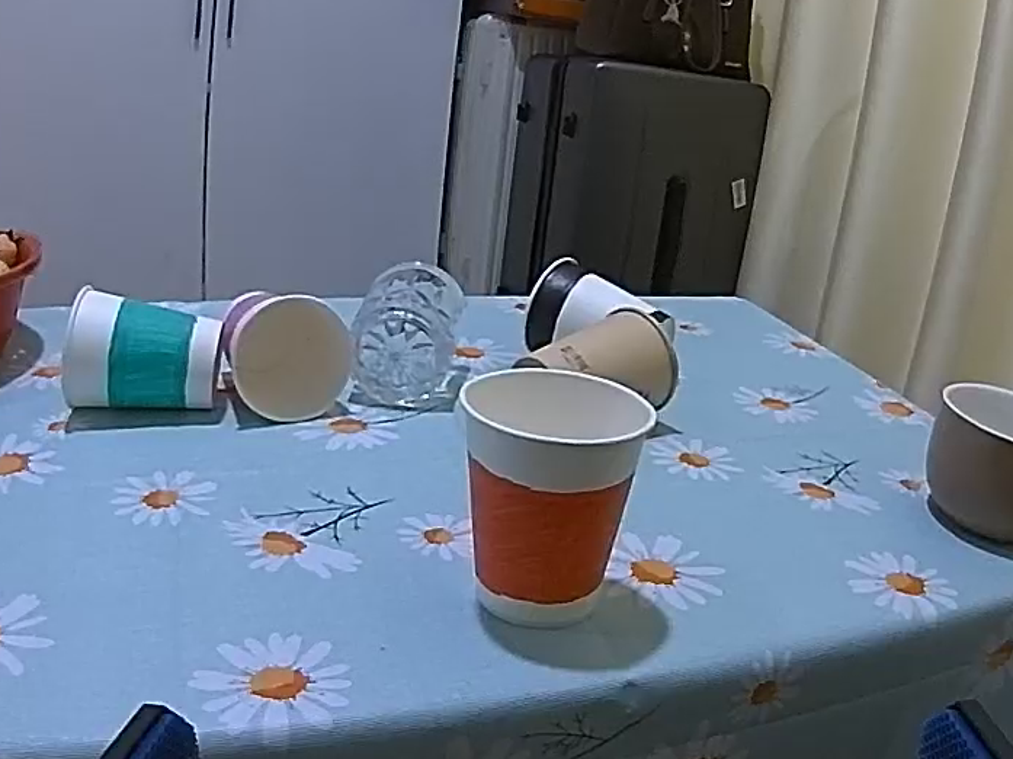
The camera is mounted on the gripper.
Prompt: Rotate the picture 90 degrees clockwise. Does the teal-banded cup at x=135, y=354 end up above or below the orange cup at x=539, y=505?
Response: above

Prompt: A tight bounding box around the orange cup at x=539, y=505 must grow to also include the beige mug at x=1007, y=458. Which side edge has to be pushed outward, the right or left one?
Response: right

Prompt: If the brown cup at x=619, y=348 and the beige mug traded places, would the beige mug end up to the right or left of the brown cup at x=619, y=348?
Response: left

Prompt: Would the orange cup at x=539, y=505 need a longer hook than the brown cup at x=619, y=348 to pull it in to the camera?
Response: no

Prompt: With only the camera's flash lighting them and equally reflective surfaces, which should I tell someone will look brighter, the orange cup at x=539, y=505 or the brown cup at x=619, y=348?
Response: the orange cup

Prompt: If you pan a magnifier downward starting at the photo's top edge, which of the orange cup at x=539, y=505 or the brown cup at x=619, y=348 does it pass over first?
Response: the brown cup

